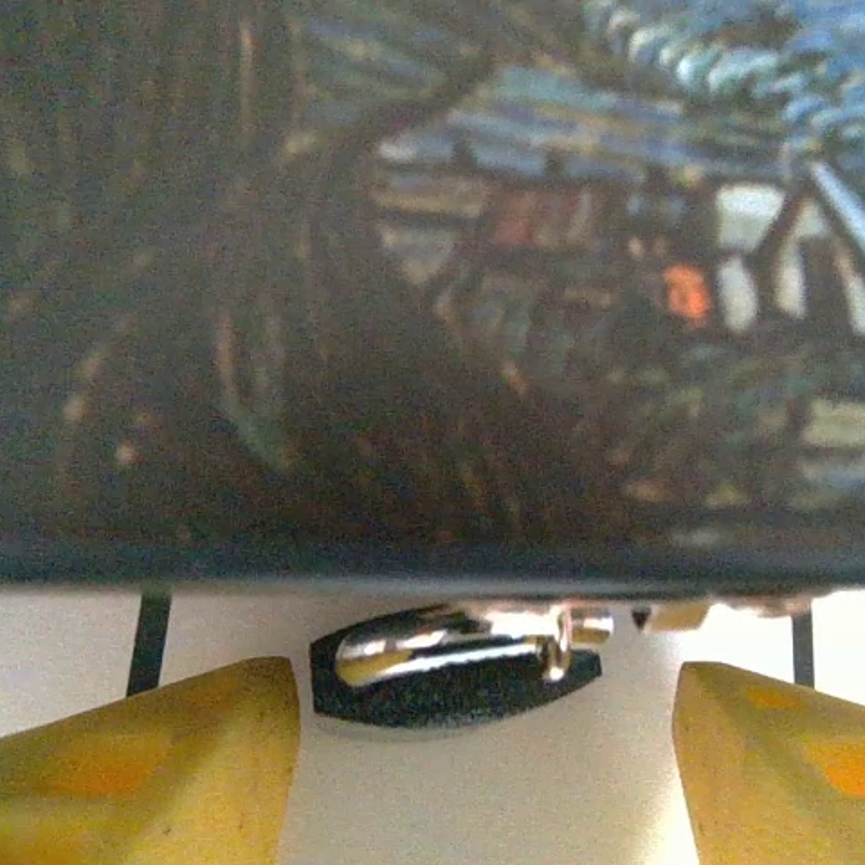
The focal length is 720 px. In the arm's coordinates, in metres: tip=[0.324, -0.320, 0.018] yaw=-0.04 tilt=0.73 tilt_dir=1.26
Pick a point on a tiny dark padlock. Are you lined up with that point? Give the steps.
Tiny dark padlock: at (453, 671)
Where the gripper would land, going straight down: (486, 696)
Gap right in the picture ≈ -0.004 m
Gap up in the picture ≈ 0.003 m
Picture right, in the arm's axes = (cos(yaw), sin(yaw)) = (cos(-0.04), sin(-0.04)) = (0.999, -0.040)
Picture up, in the arm's axes = (-sin(yaw), cos(yaw)) = (0.040, 0.999)
Move = gap right × picture right + gap up × picture up = -0.004 × (0.999, -0.040) + 0.003 × (0.040, 0.999) = (-0.004, 0.003) m
Target = tip + move = (0.324, -0.320) + (-0.004, 0.003) = (0.320, -0.317) m
Distance to move = √((-0.004)² + 0.003²) = 0.005 m
Lined up (within 0.02 m)? 0.005 < 0.02, so yes
